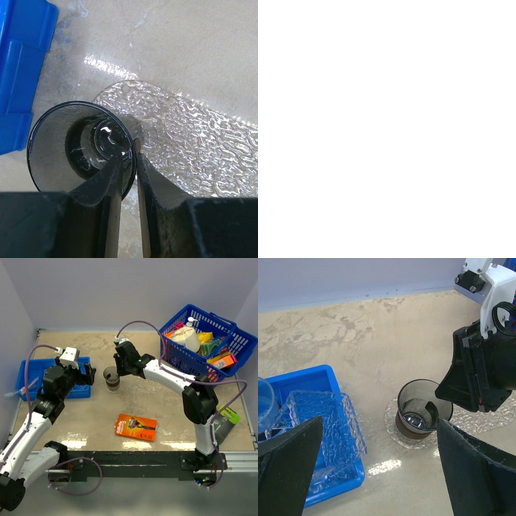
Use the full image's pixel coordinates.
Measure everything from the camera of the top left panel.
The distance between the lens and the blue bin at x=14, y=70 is 8 inches.
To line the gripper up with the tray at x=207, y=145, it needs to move 3 inches to the right.
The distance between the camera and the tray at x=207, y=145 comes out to 9 inches.
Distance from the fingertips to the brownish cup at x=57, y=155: 3 inches.
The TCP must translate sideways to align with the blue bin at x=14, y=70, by 5 inches to the left.
